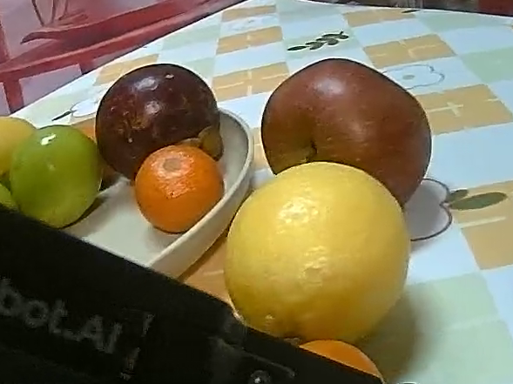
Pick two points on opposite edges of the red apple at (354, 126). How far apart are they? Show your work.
Actual size ≈ 6.6 cm
Endpoints: (267, 104), (431, 146)
Size in the image = √((431 - 267)² + (146 - 104)²) = 169 px
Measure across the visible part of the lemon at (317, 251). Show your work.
Actual size ≈ 5.3 cm
Endpoints: (227, 243), (408, 261)
Size in the image = √((408 - 227)² + (261 - 243)²) = 182 px
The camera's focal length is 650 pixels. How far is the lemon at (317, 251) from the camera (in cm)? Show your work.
Distance from the camera = focal length × actual size / size in the image = 650 × 5.3 / 182 = 18.9 cm
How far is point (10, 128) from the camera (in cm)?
31.0
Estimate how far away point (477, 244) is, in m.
0.24
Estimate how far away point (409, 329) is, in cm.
20.7
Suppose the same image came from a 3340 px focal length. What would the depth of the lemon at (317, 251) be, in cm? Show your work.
Distance from the camera = focal length × actual size / size in the image = 3340 × 5.3 / 182 = 97.3 cm
